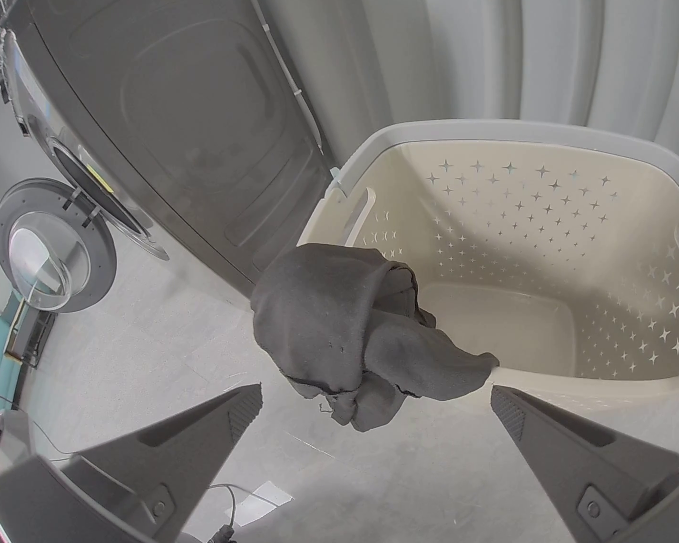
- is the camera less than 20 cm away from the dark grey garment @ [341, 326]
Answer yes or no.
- yes
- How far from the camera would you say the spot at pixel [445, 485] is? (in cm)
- 30.3 cm from the camera.
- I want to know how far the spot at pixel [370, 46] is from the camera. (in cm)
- Maybe 42.4 cm.
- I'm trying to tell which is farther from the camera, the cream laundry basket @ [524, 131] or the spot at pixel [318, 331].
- Looks like the cream laundry basket @ [524, 131].
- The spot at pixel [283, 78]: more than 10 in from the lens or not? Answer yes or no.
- yes
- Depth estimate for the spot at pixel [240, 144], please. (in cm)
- The spot at pixel [240, 144] sits about 38.8 cm away.
